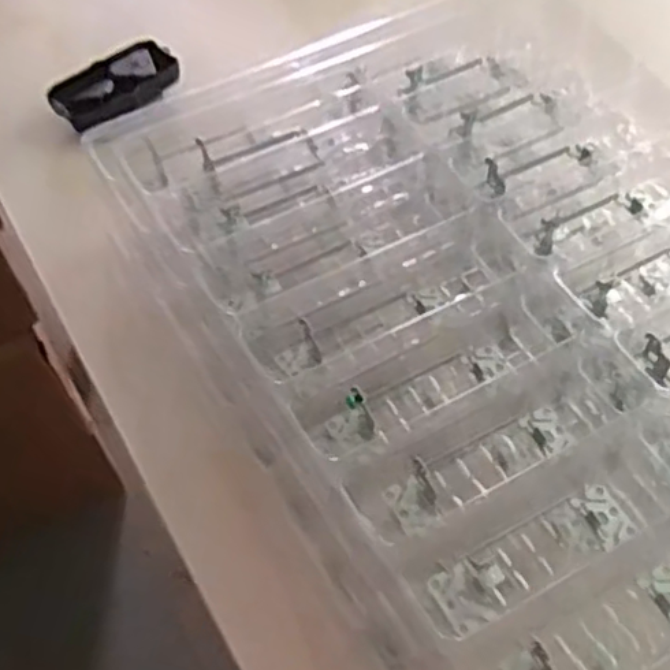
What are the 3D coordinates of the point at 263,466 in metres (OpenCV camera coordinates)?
(-0.042, 0.083, 0.463)

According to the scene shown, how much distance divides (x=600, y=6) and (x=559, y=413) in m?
0.580

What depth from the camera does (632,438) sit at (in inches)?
15.70

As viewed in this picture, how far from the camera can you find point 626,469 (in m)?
0.388

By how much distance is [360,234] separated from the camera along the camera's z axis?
19.42 inches

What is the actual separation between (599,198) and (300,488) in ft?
0.865

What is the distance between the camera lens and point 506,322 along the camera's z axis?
448 millimetres

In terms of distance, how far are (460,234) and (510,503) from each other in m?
0.178

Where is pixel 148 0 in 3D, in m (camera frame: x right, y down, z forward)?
(-0.175, -0.306, 0.831)

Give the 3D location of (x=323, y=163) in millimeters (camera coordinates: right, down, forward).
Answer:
(-6, -102, 526)

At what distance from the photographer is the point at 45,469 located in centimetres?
102.5

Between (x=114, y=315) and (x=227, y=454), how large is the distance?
0.541 ft

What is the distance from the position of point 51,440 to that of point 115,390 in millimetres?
538

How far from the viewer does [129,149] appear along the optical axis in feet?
1.820

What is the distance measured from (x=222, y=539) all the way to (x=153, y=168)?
256 mm

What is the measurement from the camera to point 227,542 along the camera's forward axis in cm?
45.5

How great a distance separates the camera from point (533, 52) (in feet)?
1.893

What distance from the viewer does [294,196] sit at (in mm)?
507
